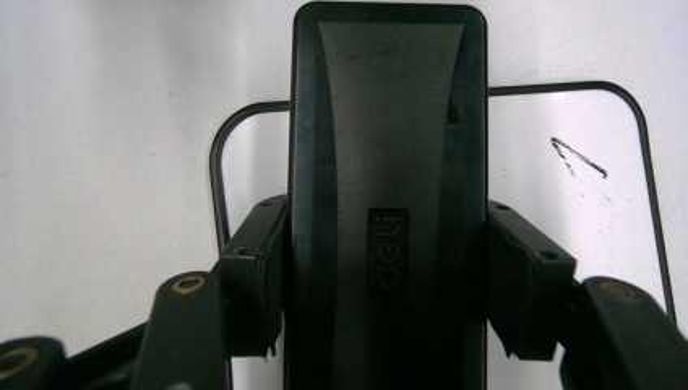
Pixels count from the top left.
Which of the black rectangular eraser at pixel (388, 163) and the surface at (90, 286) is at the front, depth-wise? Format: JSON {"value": "black rectangular eraser at pixel (388, 163)"}
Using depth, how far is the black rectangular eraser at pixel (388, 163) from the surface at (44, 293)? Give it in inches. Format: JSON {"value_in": 4.2}
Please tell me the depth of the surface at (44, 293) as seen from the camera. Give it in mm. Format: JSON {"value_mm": 102}
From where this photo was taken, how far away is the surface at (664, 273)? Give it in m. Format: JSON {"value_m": 0.139}
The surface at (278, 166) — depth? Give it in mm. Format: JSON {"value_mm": 113}
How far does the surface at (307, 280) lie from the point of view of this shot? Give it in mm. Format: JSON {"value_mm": 76}
